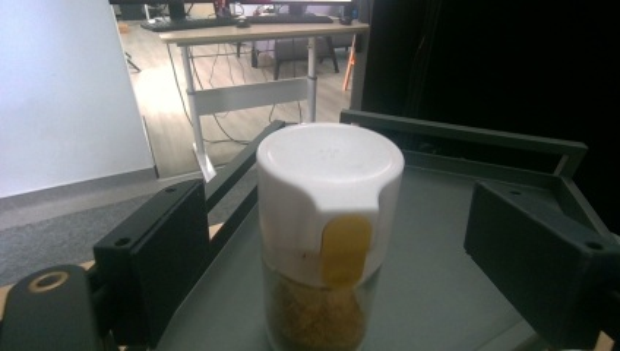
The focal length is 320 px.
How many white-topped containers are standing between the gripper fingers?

One

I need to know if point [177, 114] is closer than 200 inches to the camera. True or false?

True

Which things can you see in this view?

A white-lidded jar, gripper fingers, a grey tray, a desk

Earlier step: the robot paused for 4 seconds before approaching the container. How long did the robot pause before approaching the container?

The robot paused for 4 seconds.

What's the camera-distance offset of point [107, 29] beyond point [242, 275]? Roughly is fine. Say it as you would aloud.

Forty-six inches

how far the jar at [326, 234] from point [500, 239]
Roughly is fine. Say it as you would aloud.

Two inches

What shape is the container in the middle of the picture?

Cylindrical

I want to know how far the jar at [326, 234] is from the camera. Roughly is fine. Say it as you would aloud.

Four inches

